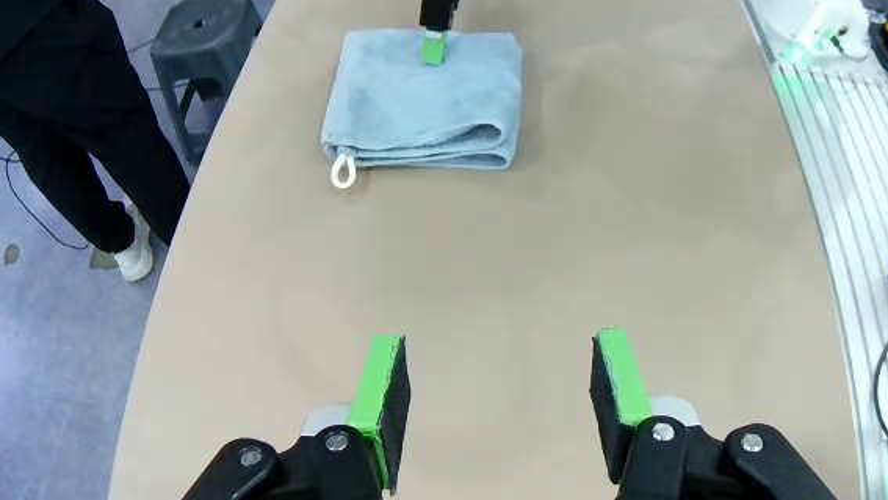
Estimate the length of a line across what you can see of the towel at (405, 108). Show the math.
Real size ~ 18.2 cm
Edges: (328, 108), (519, 108)
Size in the image = 519 - 328 = 191 px
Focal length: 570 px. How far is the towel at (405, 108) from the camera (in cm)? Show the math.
Depth = focal length * real size / size in the image = 570 * 18.2 / 191 = 54.3 cm
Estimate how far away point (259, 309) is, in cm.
42.6
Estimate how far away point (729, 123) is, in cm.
55.3
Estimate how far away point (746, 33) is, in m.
0.637
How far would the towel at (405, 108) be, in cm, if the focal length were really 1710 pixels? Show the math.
Depth = focal length * real size / size in the image = 1710 * 18.2 / 191 = 162.9 cm
